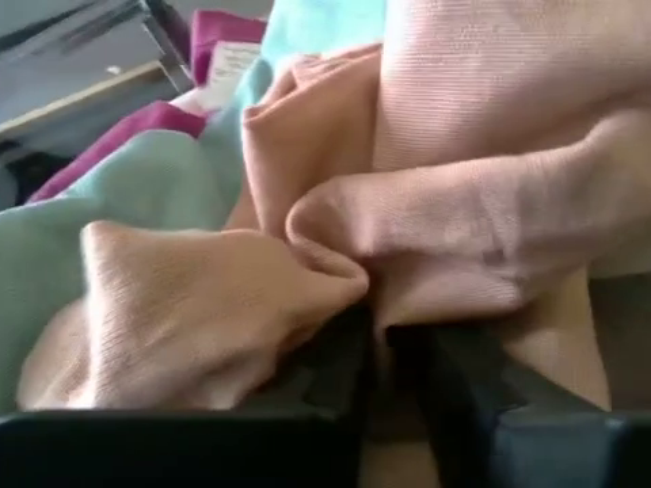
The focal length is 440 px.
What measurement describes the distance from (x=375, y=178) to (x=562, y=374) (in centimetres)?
5.2

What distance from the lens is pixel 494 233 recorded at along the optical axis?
76 mm

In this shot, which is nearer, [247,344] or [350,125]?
[247,344]

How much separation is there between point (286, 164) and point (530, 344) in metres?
0.061

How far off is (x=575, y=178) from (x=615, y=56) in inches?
0.82

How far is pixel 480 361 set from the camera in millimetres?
71

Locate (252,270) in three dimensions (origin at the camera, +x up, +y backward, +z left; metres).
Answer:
(-0.005, -0.083, 0.013)

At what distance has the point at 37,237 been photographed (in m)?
0.111

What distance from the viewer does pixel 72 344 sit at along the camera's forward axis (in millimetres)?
94

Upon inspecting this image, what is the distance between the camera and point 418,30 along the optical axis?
0.276 ft

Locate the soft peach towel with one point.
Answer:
[487, 204]

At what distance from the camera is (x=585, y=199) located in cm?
7.5

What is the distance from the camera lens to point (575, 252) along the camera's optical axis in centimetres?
7.8

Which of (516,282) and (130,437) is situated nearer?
(130,437)

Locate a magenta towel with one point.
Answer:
(121, 136)

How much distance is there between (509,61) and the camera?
0.076 metres

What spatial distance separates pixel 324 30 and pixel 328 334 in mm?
98

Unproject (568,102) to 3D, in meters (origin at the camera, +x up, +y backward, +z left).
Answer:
(0.026, -0.076, -0.044)

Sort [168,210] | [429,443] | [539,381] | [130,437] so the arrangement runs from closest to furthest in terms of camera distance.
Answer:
[130,437], [539,381], [429,443], [168,210]
